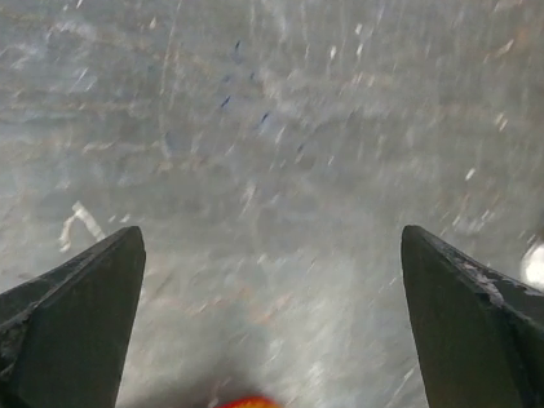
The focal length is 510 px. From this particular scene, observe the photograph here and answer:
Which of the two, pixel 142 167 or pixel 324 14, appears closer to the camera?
pixel 142 167

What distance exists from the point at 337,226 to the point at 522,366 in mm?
268

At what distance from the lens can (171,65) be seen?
0.287 meters

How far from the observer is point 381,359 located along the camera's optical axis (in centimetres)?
37.4

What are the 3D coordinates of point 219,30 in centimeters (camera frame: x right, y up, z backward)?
(-3.2, 10.4, -29.7)

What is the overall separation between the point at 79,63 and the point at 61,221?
85 millimetres

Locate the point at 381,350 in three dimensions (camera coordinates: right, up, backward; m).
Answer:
(0.080, -0.107, -0.373)

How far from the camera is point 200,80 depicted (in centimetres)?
29.5

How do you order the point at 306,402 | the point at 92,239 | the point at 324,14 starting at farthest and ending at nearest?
the point at 306,402
the point at 324,14
the point at 92,239

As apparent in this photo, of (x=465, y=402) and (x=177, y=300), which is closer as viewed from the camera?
(x=465, y=402)

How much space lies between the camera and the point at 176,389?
30.9 cm

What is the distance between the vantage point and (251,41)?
0.306m

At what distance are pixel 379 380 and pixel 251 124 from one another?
210 millimetres

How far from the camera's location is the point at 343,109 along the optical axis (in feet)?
1.109

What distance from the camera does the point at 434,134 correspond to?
374mm

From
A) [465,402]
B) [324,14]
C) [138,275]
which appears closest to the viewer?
[465,402]

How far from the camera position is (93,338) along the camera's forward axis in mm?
110

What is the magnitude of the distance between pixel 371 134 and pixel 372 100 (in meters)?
0.024

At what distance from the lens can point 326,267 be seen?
0.345 meters

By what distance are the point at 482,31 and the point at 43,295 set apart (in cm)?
38.7

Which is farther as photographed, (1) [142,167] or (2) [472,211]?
(2) [472,211]

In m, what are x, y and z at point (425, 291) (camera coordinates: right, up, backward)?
(0.038, -0.021, -0.125)

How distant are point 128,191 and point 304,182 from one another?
0.369 ft
